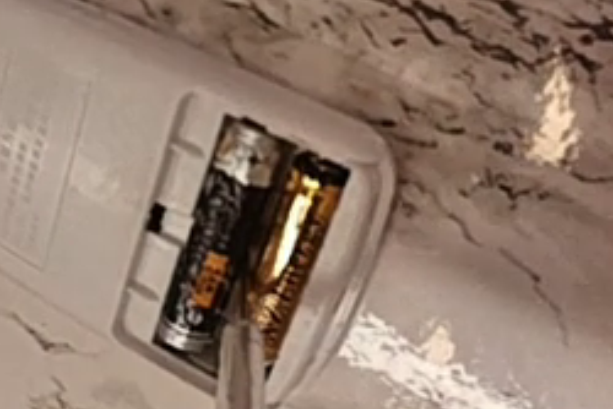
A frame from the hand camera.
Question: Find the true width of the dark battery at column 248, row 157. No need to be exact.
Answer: Around 11 mm across.

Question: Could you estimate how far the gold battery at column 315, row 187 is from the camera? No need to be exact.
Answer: Depth: 127 mm.

